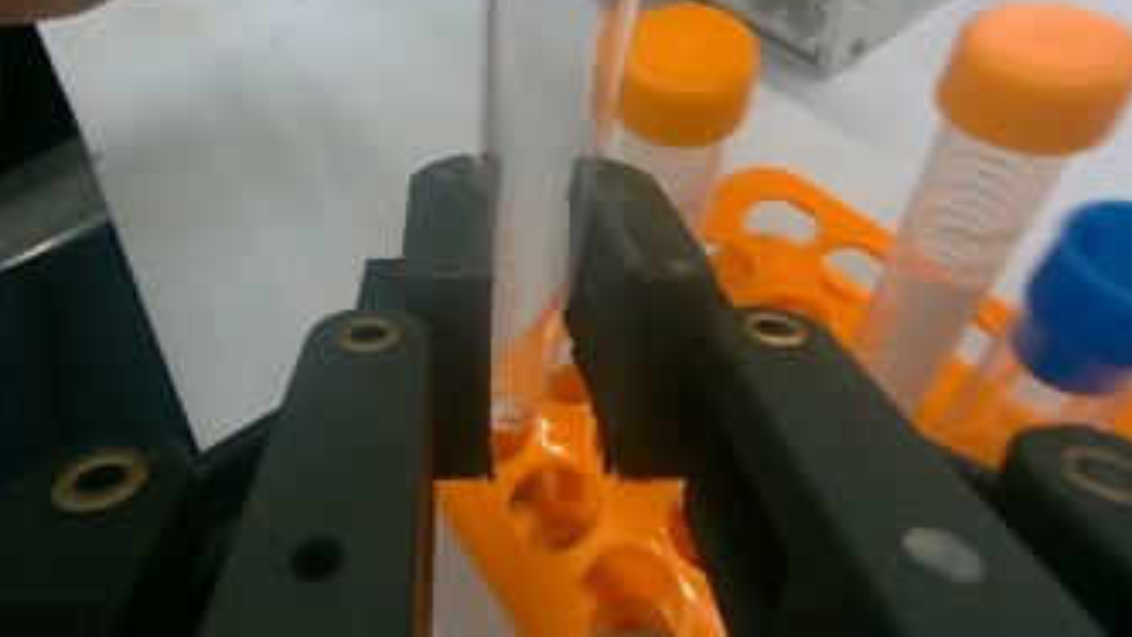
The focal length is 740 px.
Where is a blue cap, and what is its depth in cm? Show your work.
Pixel: (1109, 321)
Endpoints: (1104, 202), (1104, 390)
Size in pixels = 390 - 202 = 188 px
Actual size ~ 2.1 cm
Depth = focal length * actual size / size in pixels = 740 * 2.1 / 188 = 8.3 cm
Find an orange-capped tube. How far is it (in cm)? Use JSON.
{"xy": [1048, 63], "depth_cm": 9.3}
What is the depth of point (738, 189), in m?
0.193
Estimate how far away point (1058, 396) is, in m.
0.088
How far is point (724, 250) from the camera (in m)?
0.185
